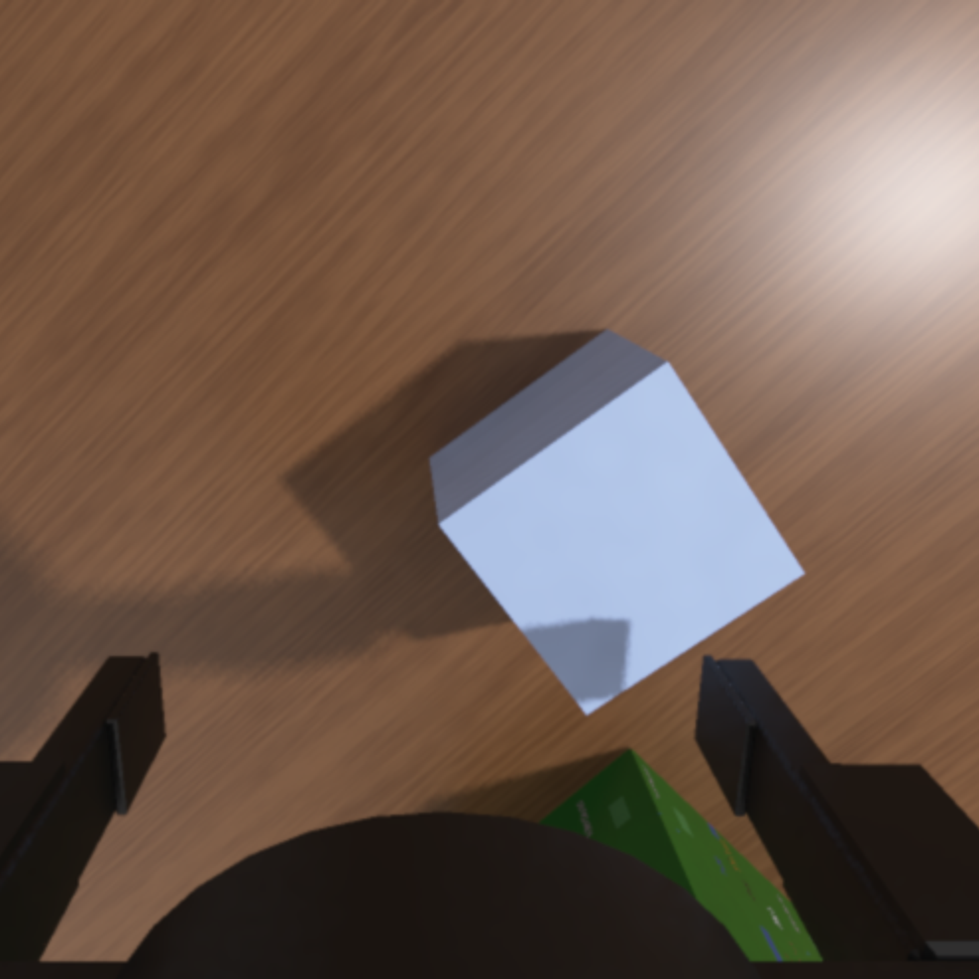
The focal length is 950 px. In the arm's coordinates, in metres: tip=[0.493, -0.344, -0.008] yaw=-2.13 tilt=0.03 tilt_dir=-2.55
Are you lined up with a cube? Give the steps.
Cube: at (607, 518)
Going straight down, the gripper lands at: (421, 556)
Gap right in the image ≈ 0.036 m
Gap up in the image ≈ 0.029 m
Image right, in the arm's axes = (cos(yaw), sin(yaw)) = (cos(-2.13), sin(-2.13)) = (-0.531, -0.848)
Image up, in the arm's axes = (-sin(yaw), cos(yaw)) = (0.848, -0.531)
Move = gap right × image right + gap up × image up = 0.036 × (-0.531, -0.848) + 0.029 × (0.848, -0.531) = (0.005, -0.046) m
Goal = tip + move = (0.493, -0.344) + (0.005, -0.046) = (0.498, -0.390) m
Length of the move = √(0.005² + (-0.046)²) = 0.046 m
Lined up (within 0.02 m)? 0.046 ≥ 0.02, so no
